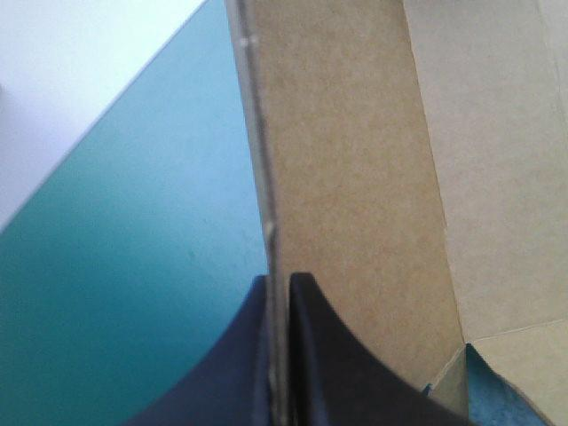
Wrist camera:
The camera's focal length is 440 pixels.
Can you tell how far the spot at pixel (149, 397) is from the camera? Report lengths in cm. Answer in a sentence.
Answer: Looking through the camera, the spot at pixel (149, 397) is about 36.3 centimeters away.
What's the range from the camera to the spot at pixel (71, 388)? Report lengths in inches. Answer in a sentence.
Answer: Measured from the camera, the spot at pixel (71, 388) is 14.7 inches away.
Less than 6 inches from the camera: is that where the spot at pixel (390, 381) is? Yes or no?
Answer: Yes
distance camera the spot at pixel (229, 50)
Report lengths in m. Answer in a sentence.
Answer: Measured from the camera, the spot at pixel (229, 50) is 0.471 meters away.
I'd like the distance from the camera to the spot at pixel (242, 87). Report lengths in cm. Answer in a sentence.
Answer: The spot at pixel (242, 87) appears at a camera distance of 45.4 centimeters.
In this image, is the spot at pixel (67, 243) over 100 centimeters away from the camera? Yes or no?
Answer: No
